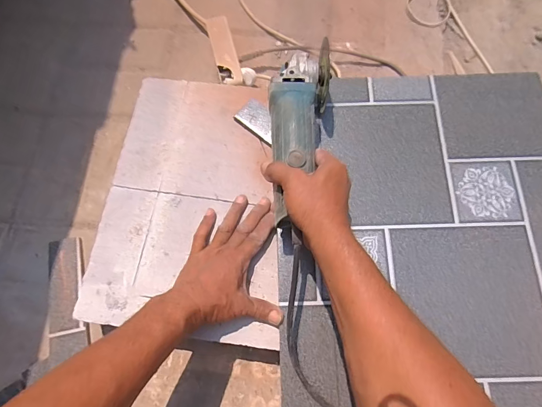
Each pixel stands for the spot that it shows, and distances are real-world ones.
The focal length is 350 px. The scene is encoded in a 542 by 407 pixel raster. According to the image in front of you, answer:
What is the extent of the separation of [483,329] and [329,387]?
0.695ft

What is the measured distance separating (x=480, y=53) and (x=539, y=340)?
55.2 cm

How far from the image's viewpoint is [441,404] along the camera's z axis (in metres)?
0.25

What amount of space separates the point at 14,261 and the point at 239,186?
1.314 feet

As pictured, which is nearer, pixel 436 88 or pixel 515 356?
pixel 515 356

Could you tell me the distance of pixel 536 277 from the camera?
1.510 feet

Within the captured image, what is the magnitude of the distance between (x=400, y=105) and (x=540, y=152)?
0.706ft

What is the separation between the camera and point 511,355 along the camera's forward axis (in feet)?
1.43

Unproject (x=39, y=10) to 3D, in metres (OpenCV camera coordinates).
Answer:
(-0.509, -0.424, 0.779)

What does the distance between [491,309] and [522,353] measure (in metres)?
0.06

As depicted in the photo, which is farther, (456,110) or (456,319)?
(456,110)

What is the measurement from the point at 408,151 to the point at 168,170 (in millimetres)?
373

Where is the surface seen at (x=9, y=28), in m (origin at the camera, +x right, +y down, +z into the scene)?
(-0.563, -0.376, 0.765)

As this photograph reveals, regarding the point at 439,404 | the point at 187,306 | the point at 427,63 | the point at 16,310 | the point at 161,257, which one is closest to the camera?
the point at 439,404

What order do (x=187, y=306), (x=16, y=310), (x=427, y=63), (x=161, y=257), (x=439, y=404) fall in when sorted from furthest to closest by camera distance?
(x=427, y=63)
(x=16, y=310)
(x=161, y=257)
(x=187, y=306)
(x=439, y=404)

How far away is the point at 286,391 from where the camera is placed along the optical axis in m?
0.44

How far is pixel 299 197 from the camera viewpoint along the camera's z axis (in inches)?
14.98

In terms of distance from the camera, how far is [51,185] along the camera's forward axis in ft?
2.07

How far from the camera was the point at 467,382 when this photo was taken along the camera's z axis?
0.27 meters

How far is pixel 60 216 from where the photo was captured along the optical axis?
610 millimetres

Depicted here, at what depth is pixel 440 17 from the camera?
2.368ft

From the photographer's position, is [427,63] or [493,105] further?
[427,63]

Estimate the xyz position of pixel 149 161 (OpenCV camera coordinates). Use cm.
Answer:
(-19.2, -6.6, 55.7)
